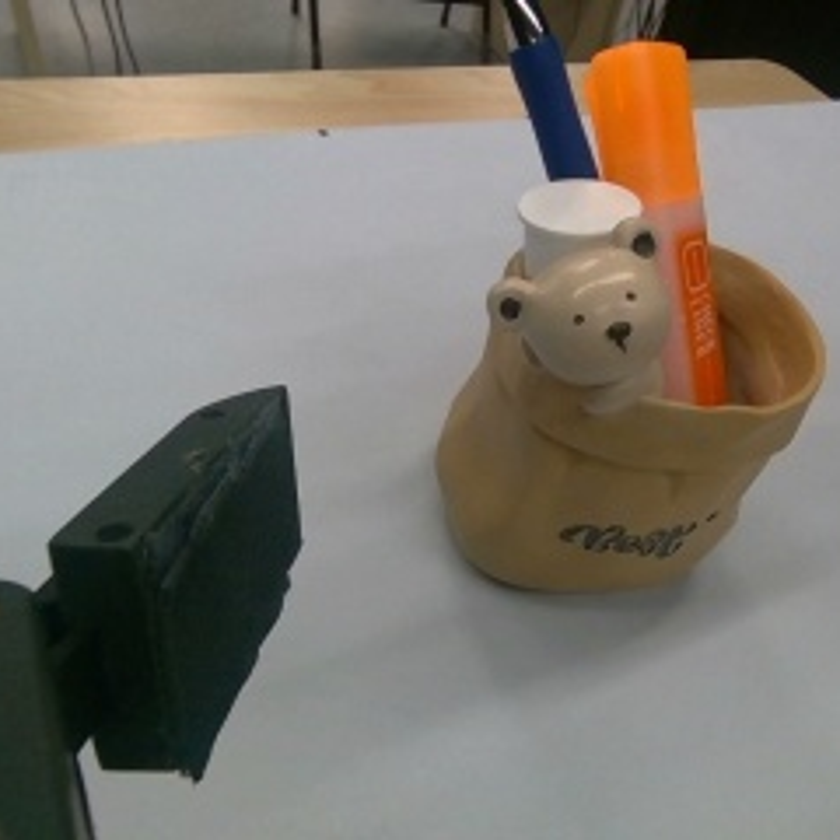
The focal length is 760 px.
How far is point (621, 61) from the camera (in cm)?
16.8
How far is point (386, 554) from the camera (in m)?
0.209
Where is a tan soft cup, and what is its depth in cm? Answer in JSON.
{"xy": [593, 498], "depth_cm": 17.6}
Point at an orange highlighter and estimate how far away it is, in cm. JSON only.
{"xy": [638, 96], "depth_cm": 16.9}
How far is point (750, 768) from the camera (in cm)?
18.9
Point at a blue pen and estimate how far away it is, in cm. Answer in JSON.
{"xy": [540, 78], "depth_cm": 16.8}
